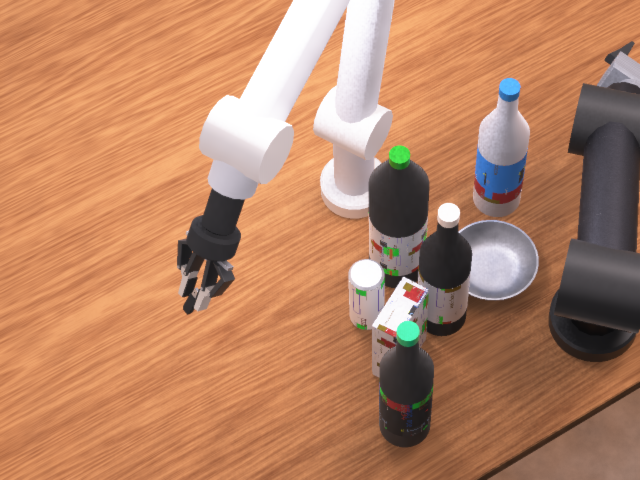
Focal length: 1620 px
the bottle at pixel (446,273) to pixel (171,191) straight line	0.5 m
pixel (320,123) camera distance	2.4 m
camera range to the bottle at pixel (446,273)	2.3 m
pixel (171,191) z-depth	2.6 m
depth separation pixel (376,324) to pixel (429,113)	0.4 m
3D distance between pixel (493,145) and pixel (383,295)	0.3 m
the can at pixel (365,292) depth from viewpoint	2.4 m
